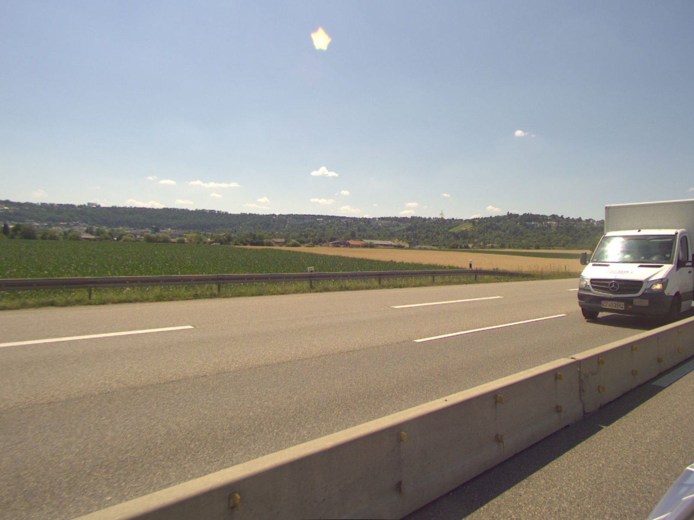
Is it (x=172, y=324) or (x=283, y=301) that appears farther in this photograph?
(x=283, y=301)

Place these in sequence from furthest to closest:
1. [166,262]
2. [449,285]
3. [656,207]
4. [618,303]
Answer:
[166,262], [449,285], [656,207], [618,303]

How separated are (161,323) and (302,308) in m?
3.79

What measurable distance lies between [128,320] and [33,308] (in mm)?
3901

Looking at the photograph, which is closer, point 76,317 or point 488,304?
point 76,317

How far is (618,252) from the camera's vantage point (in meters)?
11.8

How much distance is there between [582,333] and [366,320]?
4.49 m

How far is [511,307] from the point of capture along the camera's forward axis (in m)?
12.6

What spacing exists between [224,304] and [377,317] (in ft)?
16.3

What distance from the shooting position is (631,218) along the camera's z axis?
11845mm

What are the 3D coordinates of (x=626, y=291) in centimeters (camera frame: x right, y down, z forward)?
(637, 69, 971)

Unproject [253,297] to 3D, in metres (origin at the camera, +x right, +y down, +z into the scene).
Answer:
(-3.23, 1.24, 14.99)

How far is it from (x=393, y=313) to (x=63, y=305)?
916cm

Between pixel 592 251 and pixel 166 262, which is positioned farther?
pixel 166 262

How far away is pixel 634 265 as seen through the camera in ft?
32.6

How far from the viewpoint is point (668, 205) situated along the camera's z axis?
11.1 meters

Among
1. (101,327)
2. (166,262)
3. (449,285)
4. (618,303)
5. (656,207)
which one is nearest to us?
(101,327)

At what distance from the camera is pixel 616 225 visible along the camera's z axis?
1212cm

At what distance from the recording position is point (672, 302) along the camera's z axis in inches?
371

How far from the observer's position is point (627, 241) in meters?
11.8

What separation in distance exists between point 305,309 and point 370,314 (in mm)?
1928

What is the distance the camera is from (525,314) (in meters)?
11.2

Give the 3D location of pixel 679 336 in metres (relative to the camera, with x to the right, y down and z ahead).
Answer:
(4.80, 1.06, 6.13)
